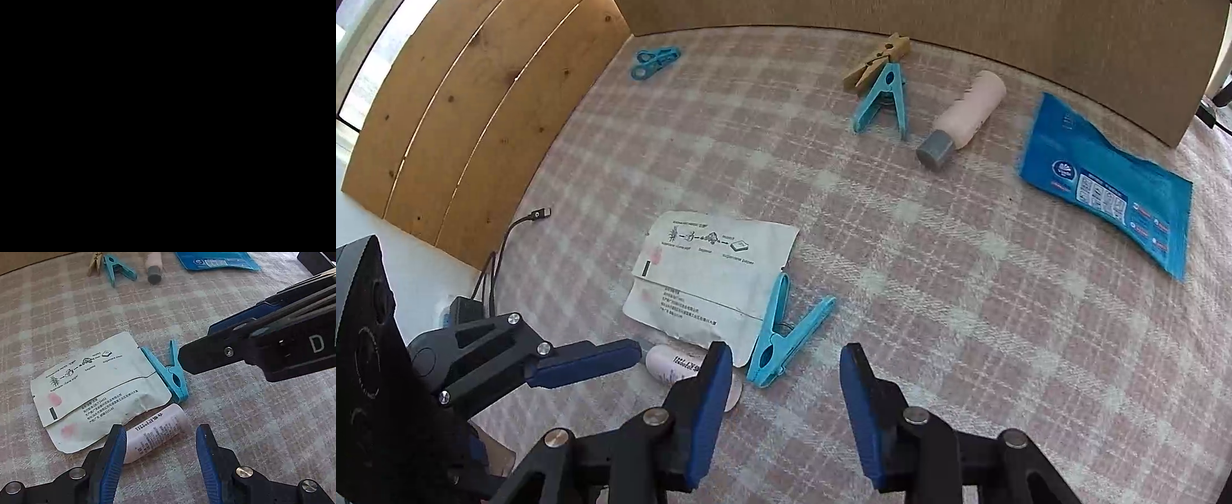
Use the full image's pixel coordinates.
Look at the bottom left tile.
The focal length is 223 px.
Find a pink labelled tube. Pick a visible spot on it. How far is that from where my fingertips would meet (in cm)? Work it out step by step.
Where the fingertips would meet: at (162, 429), depth ≈ 13.1 cm
Pink labelled tube: at (155, 438), depth ≈ 13.9 cm
Forward = object depth − fingertip depth = 13.9 − 13.1 = 0.8 cm
Right of the fingertips ≈ -0.4 cm
Down from the fingertips ≈ 0.8 cm
Straight-line distance = √(forward² + right² + down²) = √(0.8² + (-0.4)² + 0.8²) = 1.2 cm
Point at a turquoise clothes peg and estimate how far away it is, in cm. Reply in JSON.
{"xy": [171, 372], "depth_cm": 17.0}
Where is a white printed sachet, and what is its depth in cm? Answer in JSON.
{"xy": [97, 387], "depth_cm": 15.6}
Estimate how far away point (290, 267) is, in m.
0.31
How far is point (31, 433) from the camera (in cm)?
14.3
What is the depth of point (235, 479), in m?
0.07
